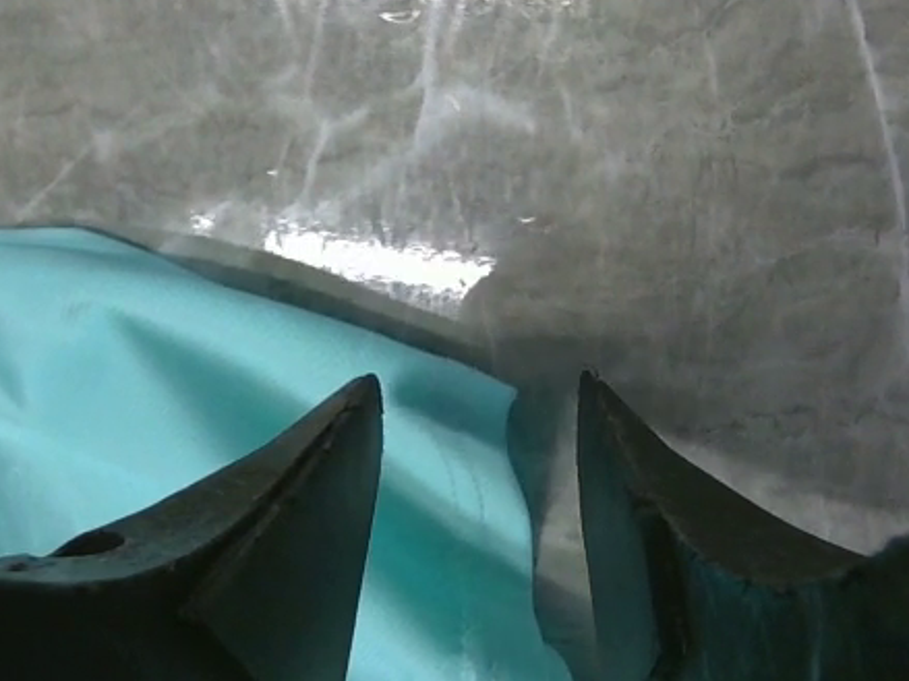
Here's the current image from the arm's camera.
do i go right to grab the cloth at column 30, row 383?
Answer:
no
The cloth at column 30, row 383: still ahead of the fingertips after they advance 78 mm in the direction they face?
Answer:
no
